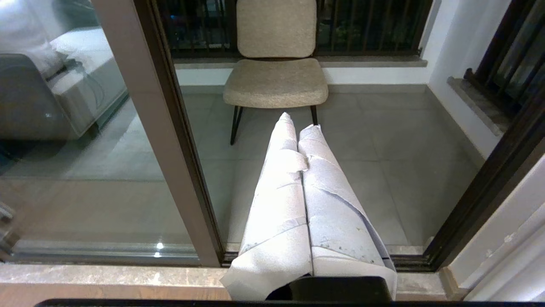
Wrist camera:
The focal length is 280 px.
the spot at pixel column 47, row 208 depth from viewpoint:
98.3 centimetres
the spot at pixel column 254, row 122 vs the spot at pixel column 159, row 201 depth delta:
107.9 centimetres
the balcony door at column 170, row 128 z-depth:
69.7 centimetres
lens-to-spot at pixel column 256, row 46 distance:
191.9 centimetres
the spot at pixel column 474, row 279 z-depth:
92.1 centimetres
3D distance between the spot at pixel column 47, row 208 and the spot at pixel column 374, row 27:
227.6 centimetres
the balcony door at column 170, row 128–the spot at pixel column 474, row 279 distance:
108.6 centimetres
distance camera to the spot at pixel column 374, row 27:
207.4 centimetres
